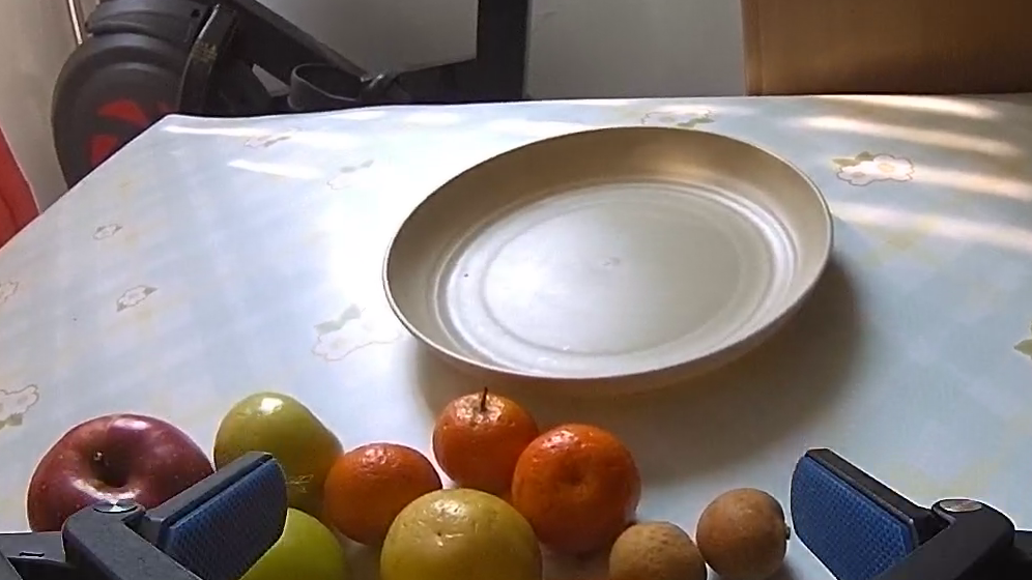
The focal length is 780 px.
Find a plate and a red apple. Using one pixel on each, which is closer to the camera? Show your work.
Plate: pixel (612, 255), depth ≈ 35.8 cm
Red apple: pixel (129, 456), depth ≈ 22.5 cm
Comparison: 22.5 < 35.8
Closer to the camera: red apple
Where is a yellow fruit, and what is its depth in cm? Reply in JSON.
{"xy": [457, 554], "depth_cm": 19.4}
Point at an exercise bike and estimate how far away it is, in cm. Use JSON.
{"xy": [174, 39], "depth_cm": 95.5}
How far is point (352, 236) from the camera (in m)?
0.42
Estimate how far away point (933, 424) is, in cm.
24.9
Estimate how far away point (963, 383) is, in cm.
26.0
